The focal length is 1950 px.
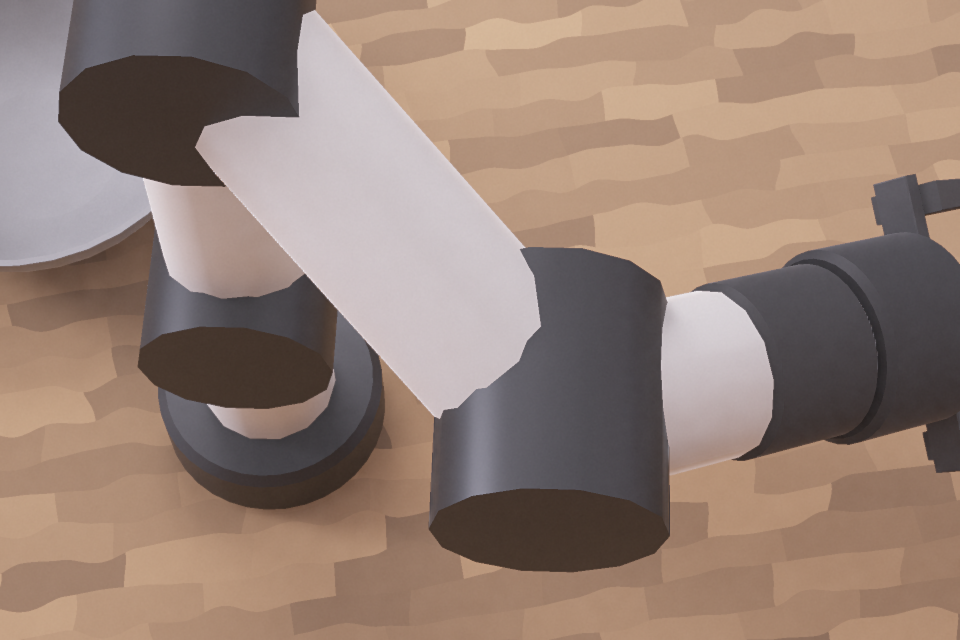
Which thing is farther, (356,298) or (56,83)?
(56,83)

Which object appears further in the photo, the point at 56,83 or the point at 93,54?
the point at 56,83

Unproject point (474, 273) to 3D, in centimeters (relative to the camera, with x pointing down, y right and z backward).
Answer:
(-1.5, -0.2, -61.1)

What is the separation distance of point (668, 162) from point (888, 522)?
0.210 metres

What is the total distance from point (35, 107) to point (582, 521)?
474 mm

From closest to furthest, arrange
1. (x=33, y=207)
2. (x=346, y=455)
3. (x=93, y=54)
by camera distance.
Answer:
(x=93, y=54), (x=346, y=455), (x=33, y=207)

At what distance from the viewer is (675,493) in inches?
34.95

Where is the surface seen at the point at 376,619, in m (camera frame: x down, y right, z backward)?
(0.132, -0.046, -0.862)

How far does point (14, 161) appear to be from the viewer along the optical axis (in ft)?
3.160

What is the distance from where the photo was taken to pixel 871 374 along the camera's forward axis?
26.55 inches

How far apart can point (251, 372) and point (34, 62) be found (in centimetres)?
29.5

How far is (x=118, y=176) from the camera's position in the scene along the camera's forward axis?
958 millimetres

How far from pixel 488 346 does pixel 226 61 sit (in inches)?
4.71

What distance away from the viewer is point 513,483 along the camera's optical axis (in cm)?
59.3

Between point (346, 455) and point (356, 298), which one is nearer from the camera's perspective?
point (356, 298)

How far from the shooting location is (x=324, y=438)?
86.3cm

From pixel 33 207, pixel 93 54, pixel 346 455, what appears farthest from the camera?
pixel 33 207

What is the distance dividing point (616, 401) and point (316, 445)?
278 mm

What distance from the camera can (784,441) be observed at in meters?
0.669

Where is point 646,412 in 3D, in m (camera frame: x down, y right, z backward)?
(0.029, 0.053, -0.618)

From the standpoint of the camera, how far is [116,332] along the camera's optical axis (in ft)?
3.036

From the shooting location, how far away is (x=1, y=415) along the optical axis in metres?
0.907

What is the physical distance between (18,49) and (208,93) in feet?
1.396
